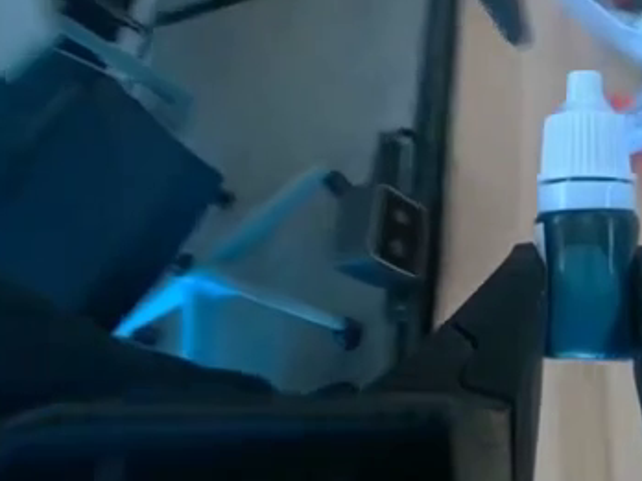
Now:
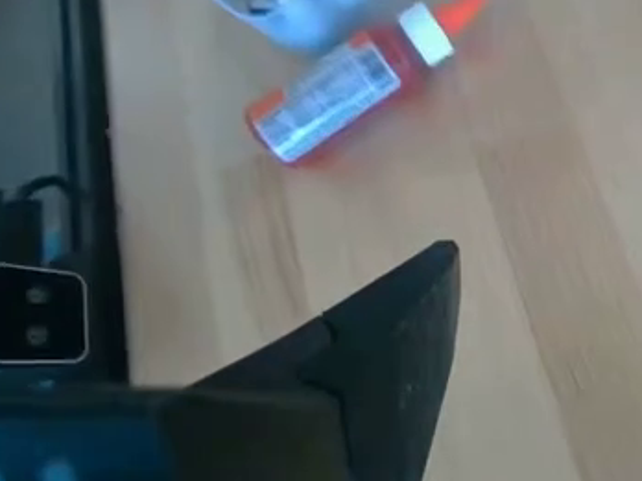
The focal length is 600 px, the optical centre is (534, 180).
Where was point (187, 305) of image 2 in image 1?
[498, 256]
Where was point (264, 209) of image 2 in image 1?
hidden
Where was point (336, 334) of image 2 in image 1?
on the gripper
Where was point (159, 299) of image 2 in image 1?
[475, 246]
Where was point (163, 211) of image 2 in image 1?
[490, 174]
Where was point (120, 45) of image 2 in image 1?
[474, 33]
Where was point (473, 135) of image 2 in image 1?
out of view
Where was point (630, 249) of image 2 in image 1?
out of view
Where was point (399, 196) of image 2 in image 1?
out of view
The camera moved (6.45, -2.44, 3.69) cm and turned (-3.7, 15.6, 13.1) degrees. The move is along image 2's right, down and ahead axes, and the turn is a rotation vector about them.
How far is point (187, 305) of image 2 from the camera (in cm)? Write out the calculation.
Same point in image 1: (498, 256)
Lens distortion: small
Corrected for the turn = (498, 256) rotated by (3.7, -15.6, -13.1) degrees = (344, 246)
Parallax in x = 344 - 187 = 157 px
Pixels from centre = 344 - 534 = -190 px
Depth = (focal length × move right - pixels from centre × move ahead) / parallax = (600 × 6.45 - (-190) × 3.69) / 157 = (3870 - (-701.1)) / 157 = 4571.1 / 157 = 29.1 cm
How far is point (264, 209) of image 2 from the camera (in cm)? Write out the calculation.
Same point in image 1: hidden, so can't triangulate
Depth ≈ 28.9 cm
